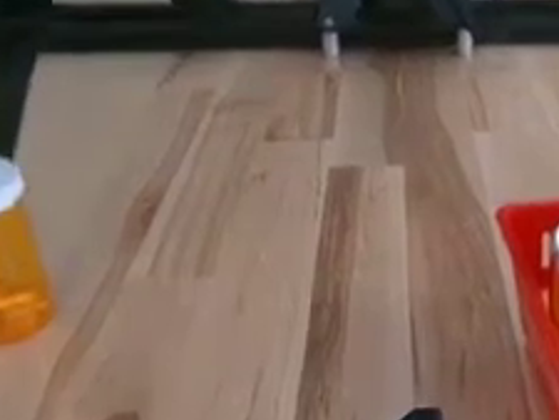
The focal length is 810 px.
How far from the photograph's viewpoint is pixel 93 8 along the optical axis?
0.75 metres

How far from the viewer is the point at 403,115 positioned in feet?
1.79

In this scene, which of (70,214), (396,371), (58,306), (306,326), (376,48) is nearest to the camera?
(396,371)

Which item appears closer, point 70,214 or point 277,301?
point 277,301

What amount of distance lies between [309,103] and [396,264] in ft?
0.73

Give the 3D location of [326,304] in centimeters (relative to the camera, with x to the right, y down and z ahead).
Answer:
(2.2, 4.2, 36.5)

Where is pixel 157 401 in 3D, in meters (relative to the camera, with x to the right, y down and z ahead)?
(-0.045, 0.073, 0.321)

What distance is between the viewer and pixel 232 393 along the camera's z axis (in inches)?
12.53

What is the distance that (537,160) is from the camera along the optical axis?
47.1cm

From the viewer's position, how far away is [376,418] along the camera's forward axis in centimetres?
29.4

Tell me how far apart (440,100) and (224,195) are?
0.18m

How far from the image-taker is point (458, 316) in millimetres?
342

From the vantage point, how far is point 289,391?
315 mm

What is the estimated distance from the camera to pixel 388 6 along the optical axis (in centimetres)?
67.2

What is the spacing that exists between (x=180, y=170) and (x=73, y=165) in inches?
2.55

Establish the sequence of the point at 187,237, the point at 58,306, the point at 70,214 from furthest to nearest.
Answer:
1. the point at 70,214
2. the point at 187,237
3. the point at 58,306

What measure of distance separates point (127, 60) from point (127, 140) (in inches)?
6.25

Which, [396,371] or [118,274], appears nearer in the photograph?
[396,371]

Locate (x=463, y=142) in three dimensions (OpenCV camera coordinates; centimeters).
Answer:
(11.5, -4.3, 50.2)

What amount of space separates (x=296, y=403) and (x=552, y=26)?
1.535ft

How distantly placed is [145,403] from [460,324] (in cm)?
13.0

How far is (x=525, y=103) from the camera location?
1.808ft

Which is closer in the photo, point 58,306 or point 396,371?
point 396,371
